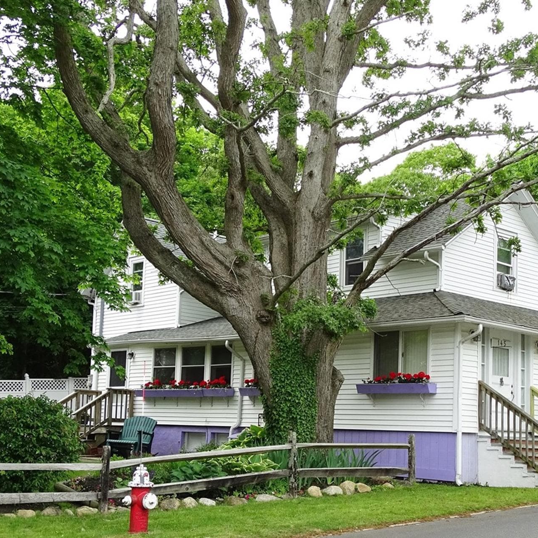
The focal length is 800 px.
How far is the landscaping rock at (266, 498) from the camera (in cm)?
1219.5
